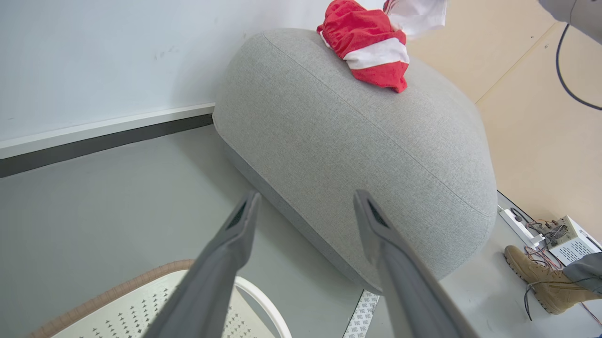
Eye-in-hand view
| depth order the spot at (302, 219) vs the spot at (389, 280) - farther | The spot at (302, 219). |
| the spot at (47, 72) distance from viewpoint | 31.9 cm. |
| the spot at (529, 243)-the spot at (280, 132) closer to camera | The spot at (280, 132). |
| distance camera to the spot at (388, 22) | 36.7 cm. |
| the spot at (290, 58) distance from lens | 38.6 cm. |
